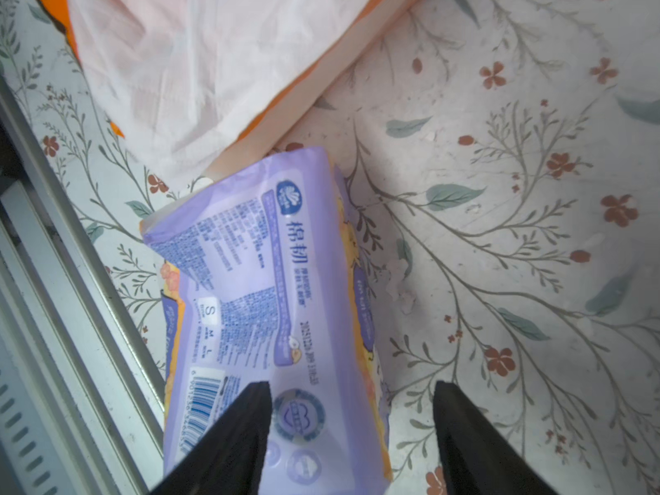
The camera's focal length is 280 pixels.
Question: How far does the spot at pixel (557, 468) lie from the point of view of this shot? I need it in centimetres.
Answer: 14.0

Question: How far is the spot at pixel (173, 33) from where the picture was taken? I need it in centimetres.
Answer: 10.4

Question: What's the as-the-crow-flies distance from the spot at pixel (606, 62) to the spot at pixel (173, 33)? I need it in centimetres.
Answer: 20.7

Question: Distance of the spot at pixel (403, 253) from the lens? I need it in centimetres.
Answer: 15.8

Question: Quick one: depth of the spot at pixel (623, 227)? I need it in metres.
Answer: 0.132

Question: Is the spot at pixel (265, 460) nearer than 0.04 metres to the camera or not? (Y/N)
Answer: N

